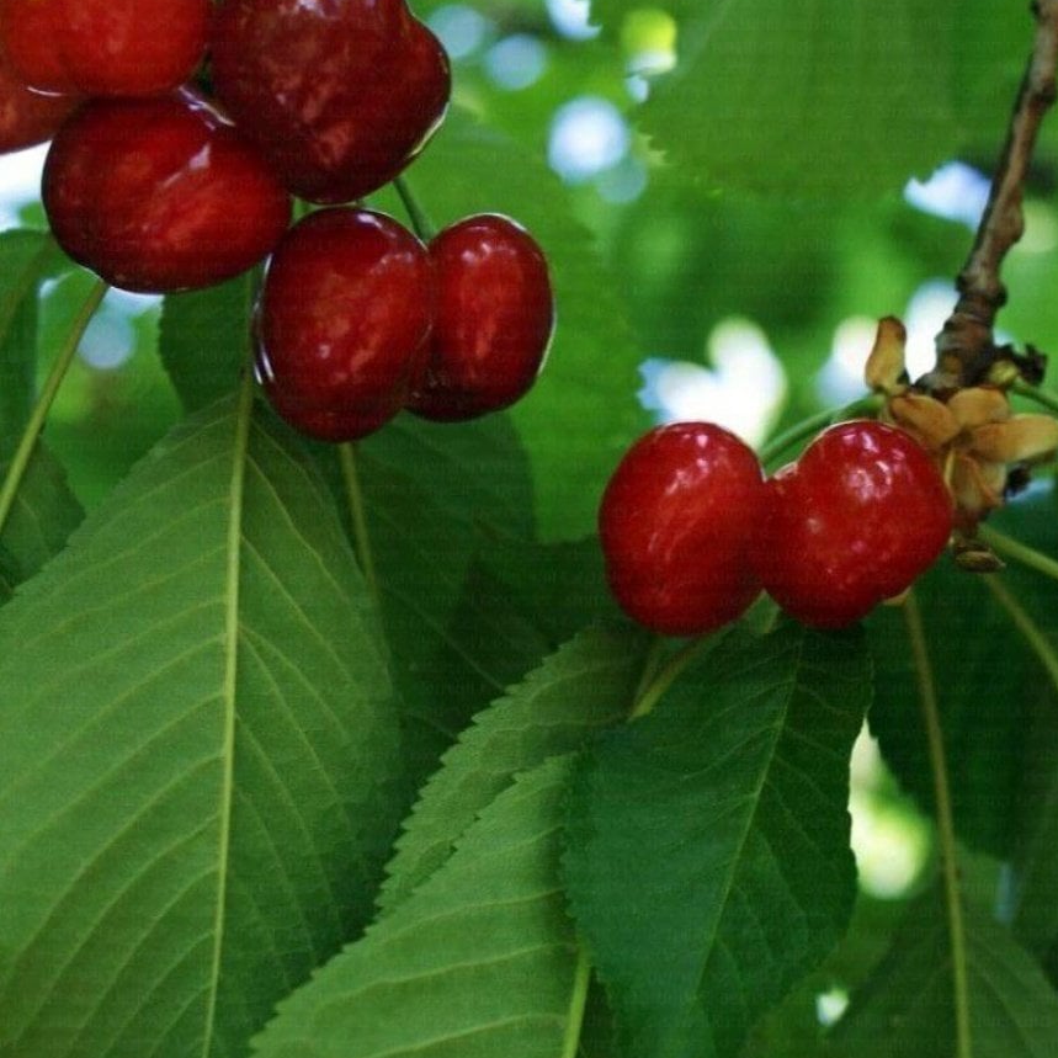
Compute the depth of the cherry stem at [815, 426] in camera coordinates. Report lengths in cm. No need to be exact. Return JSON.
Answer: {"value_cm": 29}
